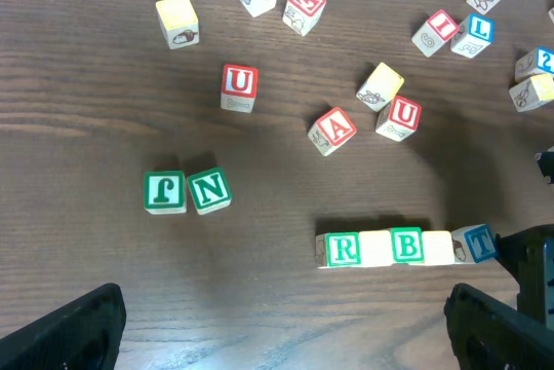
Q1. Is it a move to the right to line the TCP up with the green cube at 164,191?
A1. no

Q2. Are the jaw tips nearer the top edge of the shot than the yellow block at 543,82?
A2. No.

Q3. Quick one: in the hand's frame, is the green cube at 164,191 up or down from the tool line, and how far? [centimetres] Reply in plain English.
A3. The up/down offset of the green cube at 164,191 from the tool axis, in the gripper's own frame, is 4.7 cm down.

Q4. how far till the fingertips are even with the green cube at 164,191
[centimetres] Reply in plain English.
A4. The forward distance from the fingertips along the gripper's axis to the green cube at 164,191 is 16.2 cm.

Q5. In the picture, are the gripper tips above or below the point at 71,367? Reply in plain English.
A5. The gripper tips appear above the point at 71,367 in the picture.

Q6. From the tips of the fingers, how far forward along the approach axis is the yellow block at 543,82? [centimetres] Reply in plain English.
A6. The gripper's remaining advance to be level with the yellow block at 543,82 is 30.5 cm.

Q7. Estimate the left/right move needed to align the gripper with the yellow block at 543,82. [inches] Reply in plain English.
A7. For the fingers to line up with the yellow block at 543,82, the hand should shift 11.3 in to the right.

